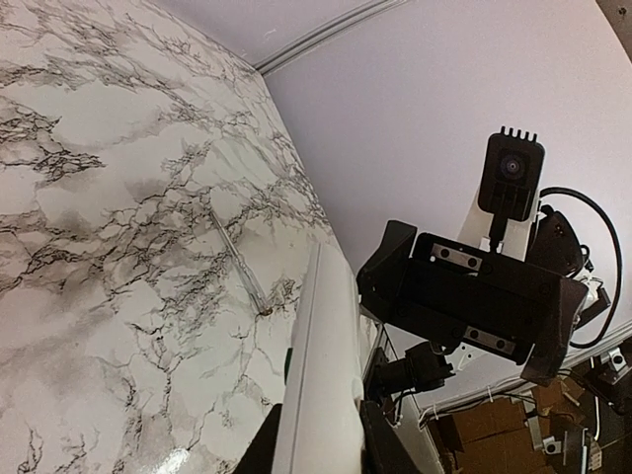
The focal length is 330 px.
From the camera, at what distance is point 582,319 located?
378 millimetres

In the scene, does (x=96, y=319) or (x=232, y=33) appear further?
(x=232, y=33)

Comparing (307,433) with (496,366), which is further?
(496,366)

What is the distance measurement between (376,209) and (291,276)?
36.5 centimetres

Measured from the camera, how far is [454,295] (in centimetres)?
20.2

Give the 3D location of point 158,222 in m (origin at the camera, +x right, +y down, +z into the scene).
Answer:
(-0.146, -0.019, 0.272)

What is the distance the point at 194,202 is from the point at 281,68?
0.62 meters

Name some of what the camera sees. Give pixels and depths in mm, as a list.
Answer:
- thin grey stick (237,259): 368 mm

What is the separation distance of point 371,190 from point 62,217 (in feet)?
2.18

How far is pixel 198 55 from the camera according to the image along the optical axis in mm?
473

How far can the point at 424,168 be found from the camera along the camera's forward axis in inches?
28.65

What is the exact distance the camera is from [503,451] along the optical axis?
1876mm

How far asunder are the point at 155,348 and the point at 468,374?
0.79m

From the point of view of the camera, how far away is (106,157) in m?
0.24

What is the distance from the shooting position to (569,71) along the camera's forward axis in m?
0.59

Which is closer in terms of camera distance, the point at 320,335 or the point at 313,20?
the point at 320,335

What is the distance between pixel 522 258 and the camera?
19.8 cm

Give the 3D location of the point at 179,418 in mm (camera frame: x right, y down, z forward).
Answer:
(-104, 126, 205)
